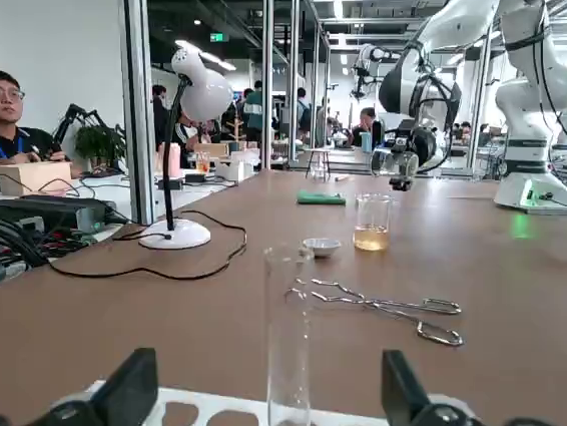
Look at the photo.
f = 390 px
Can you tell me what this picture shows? It shows a brown table with lab-style glassware, metal tongs and a lamp on it, with a white robot arm at the right and people in the background.
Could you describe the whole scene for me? A brown tabletop holds a clear upright glass tube, a beaker of amber liquid, a small white dish, metal tongs, a green object and a white lamp with a black cable. Dark gripper fingers show at the bottom edge, and a white robot arm stands at the right. Behind the table is a busy indoor space with metal frames, more robotic equipment and several people, including a person with glasses at the left.
Roughly how far is the standing test tube @ (288, 345) from the spot at (200, 214) in the actual scene? 88.5 cm
